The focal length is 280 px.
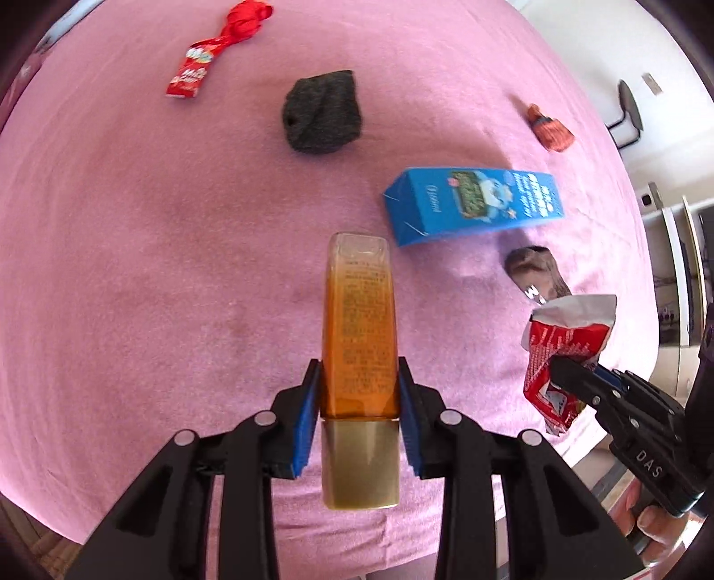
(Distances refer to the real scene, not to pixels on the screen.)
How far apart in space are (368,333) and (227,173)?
0.164m

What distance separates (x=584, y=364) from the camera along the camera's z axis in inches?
4.77

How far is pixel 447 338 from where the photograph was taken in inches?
7.89

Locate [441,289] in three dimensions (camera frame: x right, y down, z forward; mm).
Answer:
(64, -8, 205)

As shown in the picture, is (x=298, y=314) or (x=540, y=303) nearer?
(x=298, y=314)

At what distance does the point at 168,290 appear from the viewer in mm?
155

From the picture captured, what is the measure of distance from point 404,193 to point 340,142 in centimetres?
6.1

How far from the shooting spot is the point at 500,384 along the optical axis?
0.209 metres

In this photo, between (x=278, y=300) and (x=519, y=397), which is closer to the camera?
(x=278, y=300)

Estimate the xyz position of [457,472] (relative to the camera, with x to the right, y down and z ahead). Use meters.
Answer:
(0.024, 0.042, 0.054)

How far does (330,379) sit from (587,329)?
144 mm

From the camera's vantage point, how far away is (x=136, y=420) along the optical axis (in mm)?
133

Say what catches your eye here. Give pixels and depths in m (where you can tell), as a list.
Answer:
- dark grey sock [321,111]: 0.149 m
- brown sock [537,274]: 0.218 m
- twisted red wrapper [209,53]
- blue spray box [473,203]: 0.171 m
- orange bottle [359,330]: 0.107 m
- orange sock [551,127]: 0.248 m

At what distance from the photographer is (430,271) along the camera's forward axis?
0.673 ft

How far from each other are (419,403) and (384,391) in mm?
18

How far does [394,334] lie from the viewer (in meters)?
0.110

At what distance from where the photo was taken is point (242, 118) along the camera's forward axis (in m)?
0.180

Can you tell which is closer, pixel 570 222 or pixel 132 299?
pixel 132 299
